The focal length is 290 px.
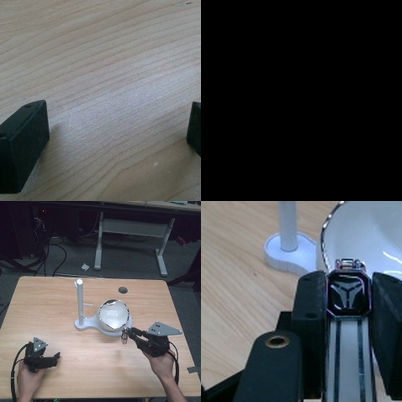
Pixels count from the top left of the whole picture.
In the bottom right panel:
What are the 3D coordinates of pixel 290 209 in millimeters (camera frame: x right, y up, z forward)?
(-11, 96, 304)

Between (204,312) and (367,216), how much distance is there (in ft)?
0.61

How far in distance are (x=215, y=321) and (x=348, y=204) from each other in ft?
0.56

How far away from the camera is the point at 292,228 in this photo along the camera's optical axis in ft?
1.06

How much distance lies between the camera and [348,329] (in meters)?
0.10

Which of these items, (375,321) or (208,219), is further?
(208,219)

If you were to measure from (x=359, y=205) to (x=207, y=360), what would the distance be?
0.19 m

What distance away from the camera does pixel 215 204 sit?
0.44m

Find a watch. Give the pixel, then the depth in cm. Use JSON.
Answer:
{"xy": [348, 293], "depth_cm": 10.9}

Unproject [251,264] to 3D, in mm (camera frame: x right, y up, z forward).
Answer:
(-58, 43, 350)

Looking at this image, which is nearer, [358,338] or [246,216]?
[358,338]

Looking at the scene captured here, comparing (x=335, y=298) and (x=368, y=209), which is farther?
(x=368, y=209)

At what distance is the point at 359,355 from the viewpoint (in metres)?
0.09

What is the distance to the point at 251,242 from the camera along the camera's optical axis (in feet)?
1.24

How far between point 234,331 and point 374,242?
15.9cm

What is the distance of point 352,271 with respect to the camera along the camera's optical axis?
0.11m

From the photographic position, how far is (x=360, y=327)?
0.324 feet

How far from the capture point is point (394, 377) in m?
0.08
